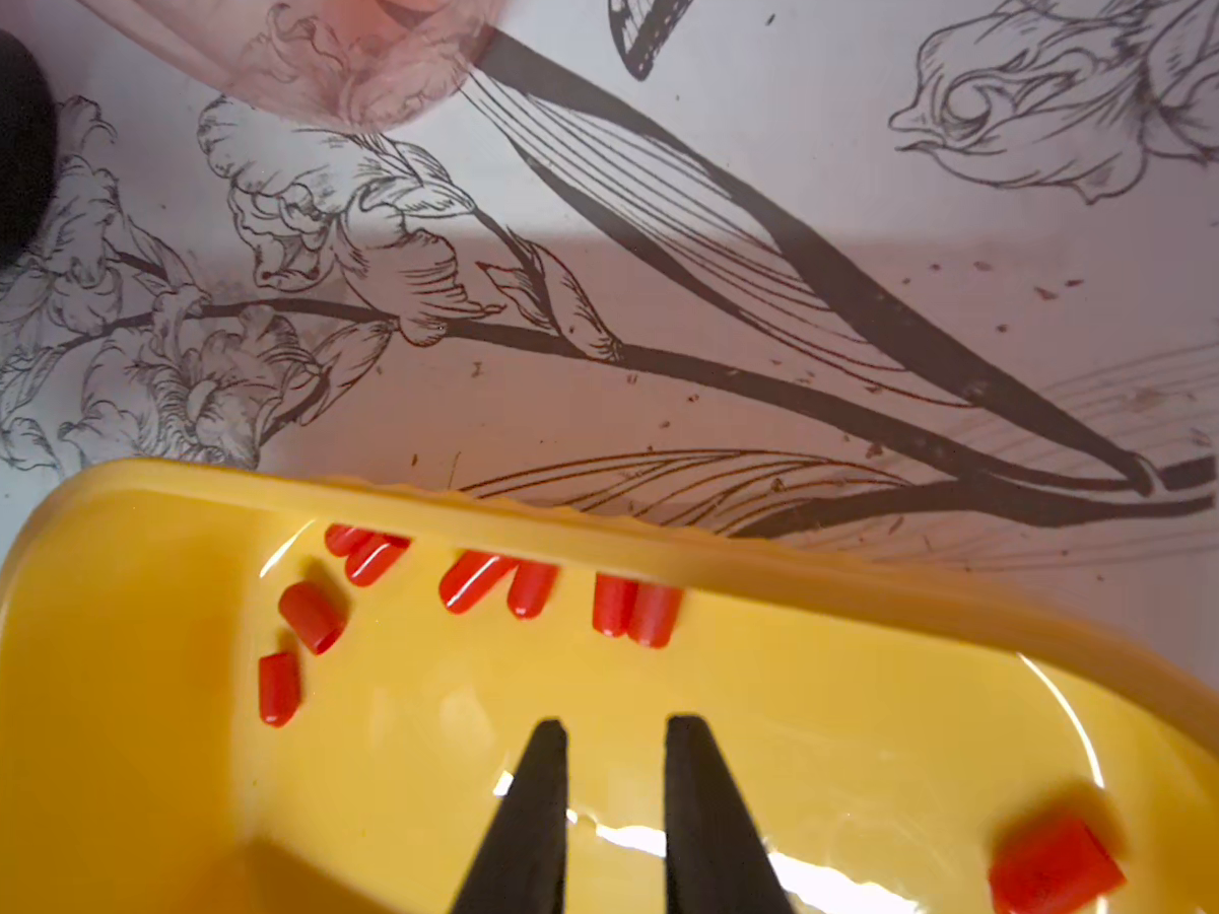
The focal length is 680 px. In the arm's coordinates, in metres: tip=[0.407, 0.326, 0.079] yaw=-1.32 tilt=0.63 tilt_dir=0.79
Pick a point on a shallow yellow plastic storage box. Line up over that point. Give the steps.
Shallow yellow plastic storage box: at (134, 475)
Going straight down, the gripper lands at: (722, 626)
Error right in the picture ≈ -0.106 m
Error up in the picture ≈ 0.032 m
Picture right, in the arm's axes = (cos(yaw), sin(yaw)) = (cos(-1.32), sin(-1.32)) = (0.248, -0.969)
Picture up, in the arm's axes = (-sin(yaw), cos(yaw)) = (0.969, 0.248)
Move = error right * picture right + error up * picture up = -0.106 * (0.248, -0.969) + 0.032 * (0.969, 0.248) = (0.005, 0.111) m
Goal = tip + move = (0.407, 0.326) + (0.005, 0.111) = (0.412, 0.437) m
Distance to move = sqrt(0.005^2 + 0.111^2) = 0.111 m
Lined up already (within 0.02 m)? 0.111 >= 0.02, so no
